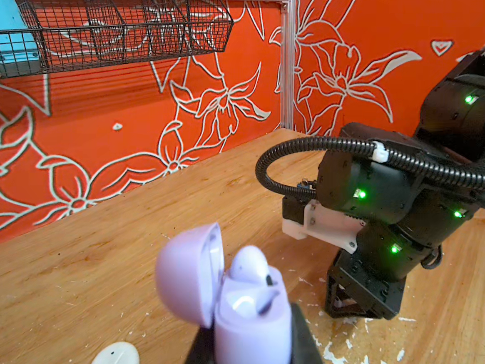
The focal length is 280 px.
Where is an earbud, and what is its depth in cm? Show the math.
Pixel: (249, 264)
Edges: (232, 261), (268, 267)
Span in the image = √((268 − 232)² + (267 − 261)²) = 36 px
Actual span ≈ 1.1 cm
Depth = focal length × actual span / span in the image = 280 × 1.1 / 36 = 8.6 cm
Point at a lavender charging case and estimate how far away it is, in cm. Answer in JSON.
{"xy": [247, 309], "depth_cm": 7.3}
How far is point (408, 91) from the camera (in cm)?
73.2
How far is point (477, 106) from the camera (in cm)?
20.2
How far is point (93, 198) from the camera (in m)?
0.629
